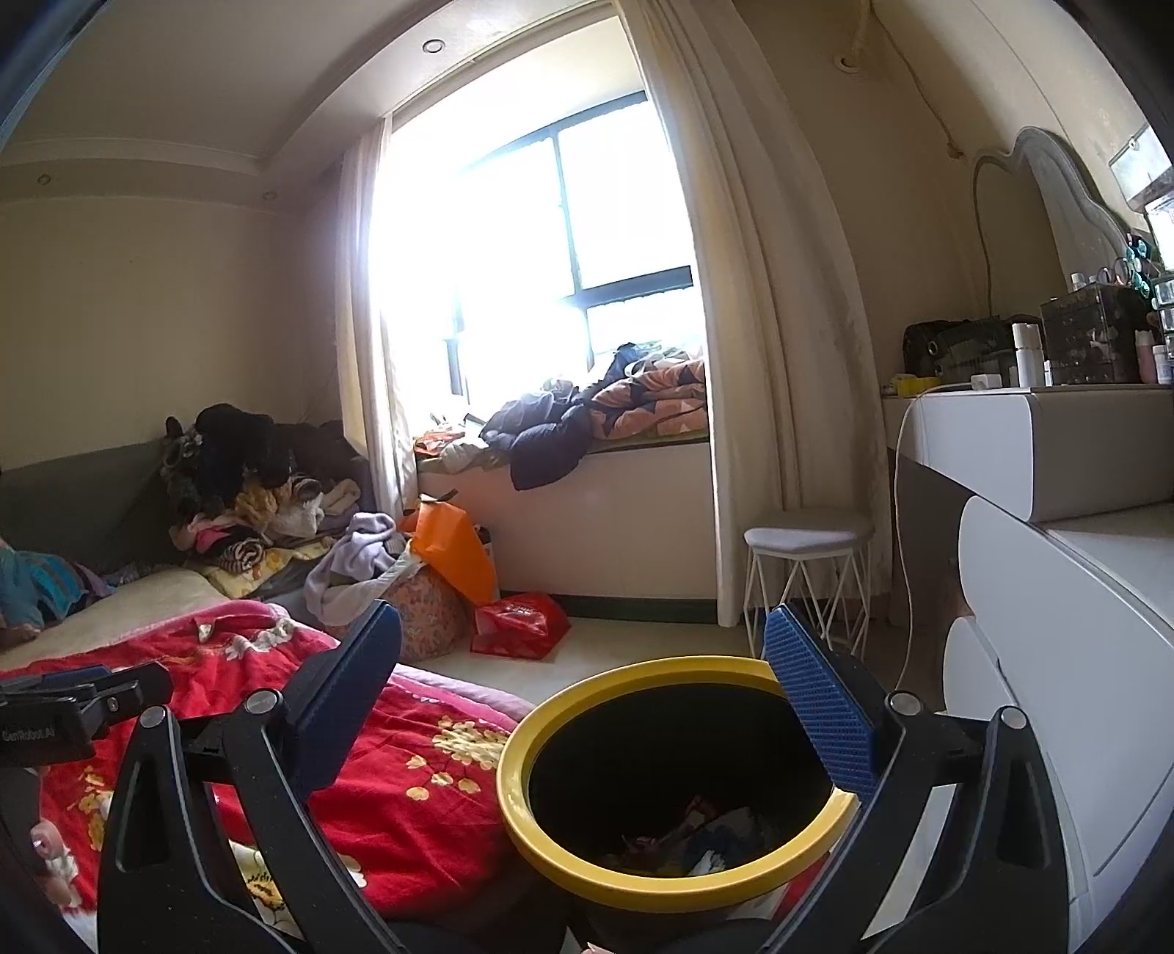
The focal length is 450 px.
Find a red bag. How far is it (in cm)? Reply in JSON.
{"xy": [527, 624], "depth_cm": 153.4}
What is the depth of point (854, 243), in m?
1.045
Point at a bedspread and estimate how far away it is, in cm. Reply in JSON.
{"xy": [409, 813], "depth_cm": 24.5}
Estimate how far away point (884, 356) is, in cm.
108.7
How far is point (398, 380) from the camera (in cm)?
193.8
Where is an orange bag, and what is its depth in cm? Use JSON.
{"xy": [446, 541], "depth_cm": 159.5}
